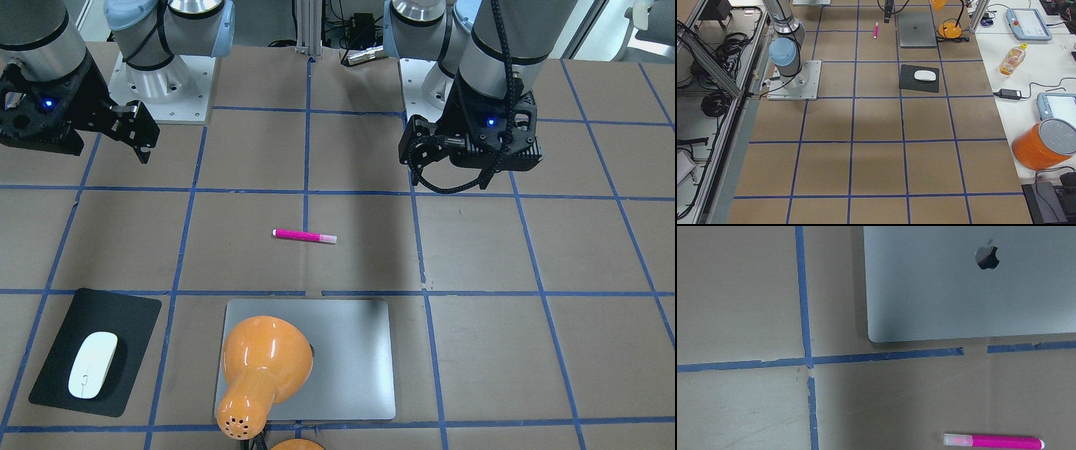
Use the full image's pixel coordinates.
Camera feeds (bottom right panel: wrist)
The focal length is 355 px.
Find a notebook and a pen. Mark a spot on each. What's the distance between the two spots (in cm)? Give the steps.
Notebook: pixel (958, 277), depth ≈ 45.2 cm
Pen: pixel (992, 442), depth ≈ 47.3 cm
Gap in the image plane ≈ 22.2 cm
Depth gap = 47.3 − 45.2 = 2.1 cm
Distance = √(gap in the image plane² + depth gap²) = √(22.2² + 2.1²) = 22.3 cm
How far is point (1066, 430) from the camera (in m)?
0.484
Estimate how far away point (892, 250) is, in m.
0.447
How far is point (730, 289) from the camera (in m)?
0.460
